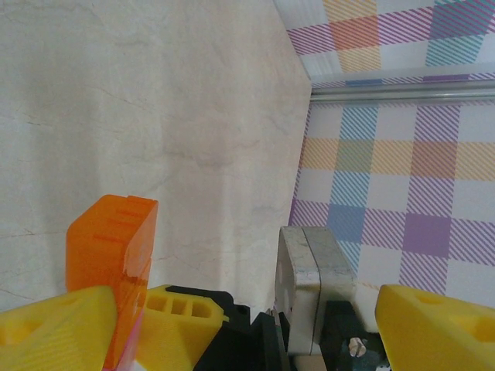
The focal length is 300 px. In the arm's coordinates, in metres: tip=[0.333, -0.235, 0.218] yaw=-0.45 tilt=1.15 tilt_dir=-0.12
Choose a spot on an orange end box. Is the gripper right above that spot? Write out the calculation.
Orange end box: at (110, 239)
Spot straight below the gripper: (137, 274)
Gap right in the image ≈ -0.012 m
Gap up in the image ≈ 0.018 m
Image right, in the arm's axes = (cos(yaw), sin(yaw)) = (cos(-0.45), sin(-0.45)) = (0.900, -0.435)
Image up, in the arm's axes = (-sin(yaw), cos(yaw)) = (0.435, 0.900)
Move = gap right × image right + gap up × image up = -0.012 × (0.900, -0.435) + 0.018 × (0.435, 0.900) = (-0.003, 0.021) m
Target = tip + move = (0.333, -0.235) + (-0.003, 0.021) = (0.330, -0.214) m
Distance to move = √((-0.003)² + 0.021²) = 0.021 m
Lined up (within 0.02 m)? 0.021 ≥ 0.02, so no
